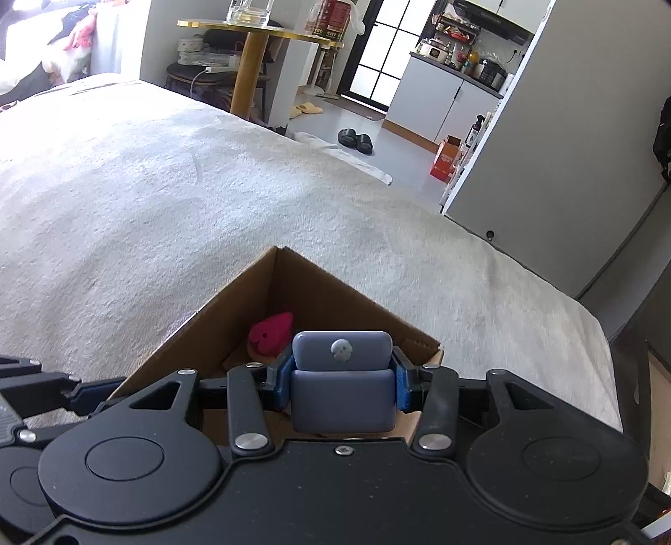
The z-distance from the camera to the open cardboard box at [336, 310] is 23.9 cm.
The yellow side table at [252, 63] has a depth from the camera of 79.8 cm.
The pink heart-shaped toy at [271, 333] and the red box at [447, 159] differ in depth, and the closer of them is the pink heart-shaped toy.
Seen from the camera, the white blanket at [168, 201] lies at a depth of 38.4 cm.
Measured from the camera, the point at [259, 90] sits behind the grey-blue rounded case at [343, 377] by 130.8 cm.
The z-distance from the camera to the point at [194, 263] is 32.1 cm.
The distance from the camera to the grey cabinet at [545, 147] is 110.3 cm.
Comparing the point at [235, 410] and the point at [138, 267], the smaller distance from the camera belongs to the point at [235, 410].
